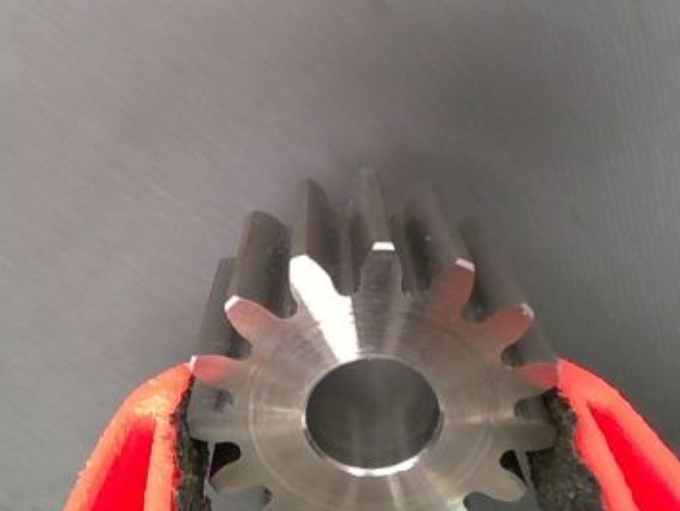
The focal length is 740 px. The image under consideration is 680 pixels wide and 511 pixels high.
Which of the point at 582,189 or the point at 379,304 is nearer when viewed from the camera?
the point at 379,304

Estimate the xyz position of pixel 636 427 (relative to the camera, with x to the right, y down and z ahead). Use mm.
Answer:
(31, 18, 80)

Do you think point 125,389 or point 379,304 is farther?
point 125,389

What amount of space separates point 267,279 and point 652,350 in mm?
87

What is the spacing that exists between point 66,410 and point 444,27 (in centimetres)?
10.0

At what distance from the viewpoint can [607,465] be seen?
7.7 cm

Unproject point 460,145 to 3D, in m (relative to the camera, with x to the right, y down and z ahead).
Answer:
(0.020, -0.019, 0.126)

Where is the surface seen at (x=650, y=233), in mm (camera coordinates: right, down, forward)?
(54, -4, 132)

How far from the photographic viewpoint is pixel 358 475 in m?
0.087

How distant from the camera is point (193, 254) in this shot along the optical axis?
13.2 centimetres

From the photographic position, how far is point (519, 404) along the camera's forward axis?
8.6 centimetres

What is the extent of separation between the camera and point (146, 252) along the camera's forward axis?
0.132 metres

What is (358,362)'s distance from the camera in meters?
0.087

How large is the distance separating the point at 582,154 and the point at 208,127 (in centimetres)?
6.4

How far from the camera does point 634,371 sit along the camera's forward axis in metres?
0.142

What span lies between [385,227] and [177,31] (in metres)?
0.060

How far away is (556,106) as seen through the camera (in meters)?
0.124

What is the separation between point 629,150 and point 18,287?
111 mm

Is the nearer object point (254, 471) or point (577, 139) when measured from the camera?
point (254, 471)

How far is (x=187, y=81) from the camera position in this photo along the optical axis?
0.122 metres

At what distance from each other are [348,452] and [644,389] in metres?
0.079
